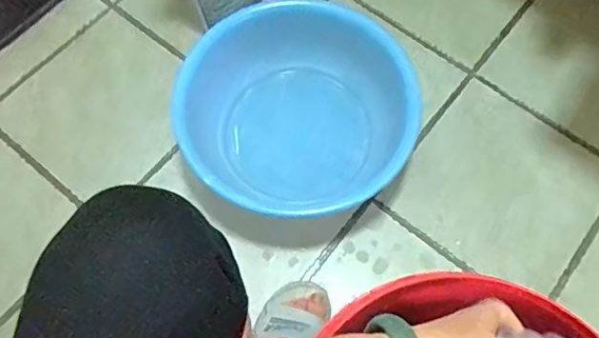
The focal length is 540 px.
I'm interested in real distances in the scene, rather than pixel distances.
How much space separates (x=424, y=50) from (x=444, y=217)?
0.306 metres

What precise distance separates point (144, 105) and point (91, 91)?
0.093m

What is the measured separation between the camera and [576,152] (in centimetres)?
88.8

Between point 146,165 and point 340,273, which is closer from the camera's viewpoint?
point 340,273

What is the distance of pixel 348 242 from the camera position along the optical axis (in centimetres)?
83.0

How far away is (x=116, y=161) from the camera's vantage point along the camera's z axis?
0.959 m

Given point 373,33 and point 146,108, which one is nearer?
point 373,33

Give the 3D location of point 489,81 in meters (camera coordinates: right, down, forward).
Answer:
(0.332, -0.153, 0.939)

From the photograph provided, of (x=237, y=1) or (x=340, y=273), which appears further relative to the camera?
(x=237, y=1)

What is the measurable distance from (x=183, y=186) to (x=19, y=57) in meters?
0.390

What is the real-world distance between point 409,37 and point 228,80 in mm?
342

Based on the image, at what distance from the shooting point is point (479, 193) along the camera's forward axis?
86.7cm

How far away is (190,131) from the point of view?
81.1cm

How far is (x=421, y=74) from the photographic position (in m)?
0.940

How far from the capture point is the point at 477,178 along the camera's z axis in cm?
87.7

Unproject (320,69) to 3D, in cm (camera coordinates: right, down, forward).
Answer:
(3.5, -16.2, 87.4)

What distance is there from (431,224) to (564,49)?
41.2cm

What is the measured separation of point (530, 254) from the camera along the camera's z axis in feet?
2.689

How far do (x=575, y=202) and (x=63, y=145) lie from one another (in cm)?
86.1

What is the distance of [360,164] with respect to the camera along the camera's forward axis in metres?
0.874

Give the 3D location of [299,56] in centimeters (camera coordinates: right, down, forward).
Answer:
(-0.1, -18.1, 86.9)
